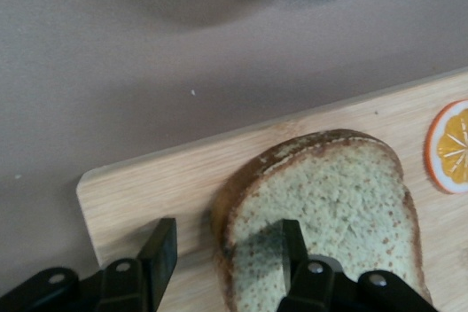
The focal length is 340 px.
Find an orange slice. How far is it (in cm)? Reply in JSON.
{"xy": [461, 143], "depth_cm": 20.4}
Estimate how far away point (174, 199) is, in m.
0.157
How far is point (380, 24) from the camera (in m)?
0.199
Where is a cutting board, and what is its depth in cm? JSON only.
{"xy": [124, 198], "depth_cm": 15.0}
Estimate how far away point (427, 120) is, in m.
0.199
